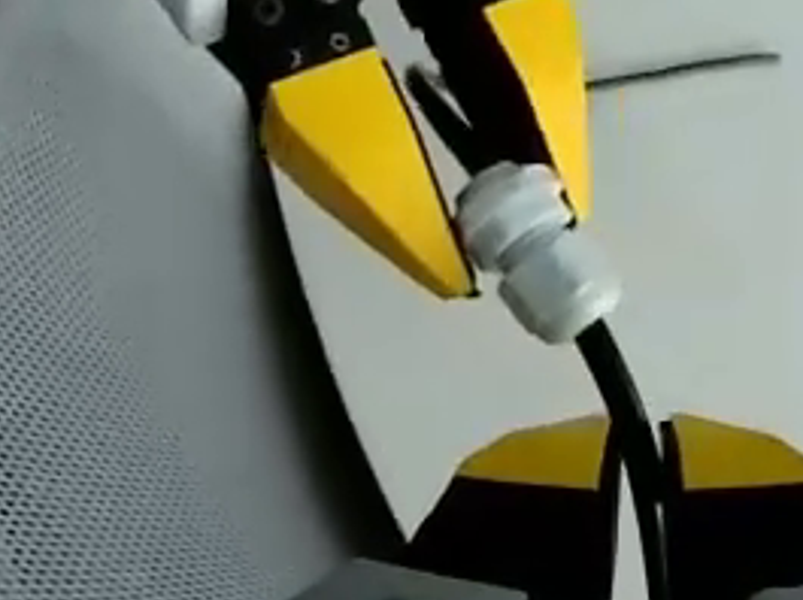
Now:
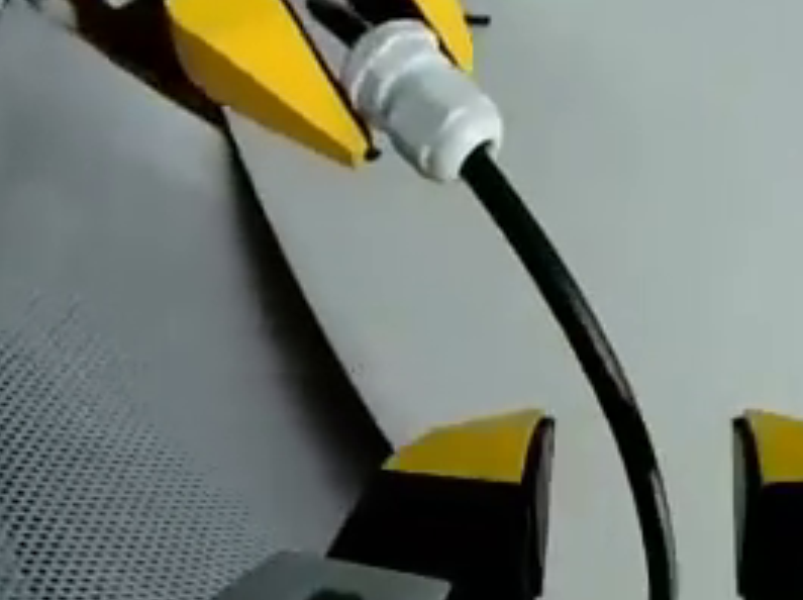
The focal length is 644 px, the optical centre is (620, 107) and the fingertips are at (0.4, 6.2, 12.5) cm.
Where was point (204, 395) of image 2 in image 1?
[195, 378]
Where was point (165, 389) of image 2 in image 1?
[159, 368]
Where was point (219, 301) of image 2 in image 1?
[221, 277]
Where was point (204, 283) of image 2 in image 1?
[209, 254]
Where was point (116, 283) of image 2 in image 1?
[124, 247]
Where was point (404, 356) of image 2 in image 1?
[384, 366]
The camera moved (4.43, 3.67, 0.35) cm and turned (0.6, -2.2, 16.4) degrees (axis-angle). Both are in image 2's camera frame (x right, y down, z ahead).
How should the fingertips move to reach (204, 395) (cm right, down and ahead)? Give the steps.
Same point in image 1: (195, 378)
Lens distortion: too large to triangulate
Depth by eye: about 20.4 cm
Right of the camera: about -17.1 cm
Down from the camera: about 11.8 cm
Offset = (right, down, depth) - fingertips = (-17.1, 11.8, 20.4) - (0.4, 6.2, 12.5) = (-17.5, 5.6, 7.9) cm
Would closing now pinch that exact spot? no
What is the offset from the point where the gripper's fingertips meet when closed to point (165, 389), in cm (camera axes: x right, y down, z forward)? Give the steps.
Same point in image 1: (159, 368)
Lens distortion: too large to triangulate
Depth by eye: about 18.7 cm
Right of the camera: about -17.8 cm
Down from the camera: about 11.0 cm
Offset = (right, down, depth) - fingertips = (-17.8, 11.0, 18.7) - (0.4, 6.2, 12.5) = (-18.2, 4.8, 6.2) cm
Would closing now pinch that exact spot? no
